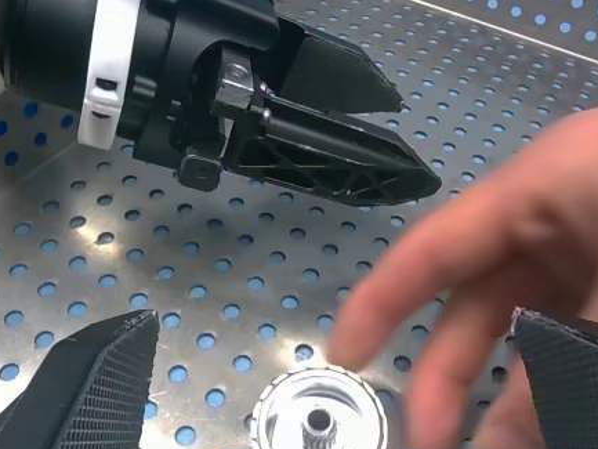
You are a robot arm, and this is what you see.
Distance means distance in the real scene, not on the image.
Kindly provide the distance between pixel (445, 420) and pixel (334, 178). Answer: 8.2cm.
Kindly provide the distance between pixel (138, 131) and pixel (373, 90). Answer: 10.9cm.
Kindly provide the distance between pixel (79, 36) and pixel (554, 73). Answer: 30.9cm.
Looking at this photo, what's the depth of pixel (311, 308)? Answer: 20.9cm.
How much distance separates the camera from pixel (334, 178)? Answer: 18.0cm.
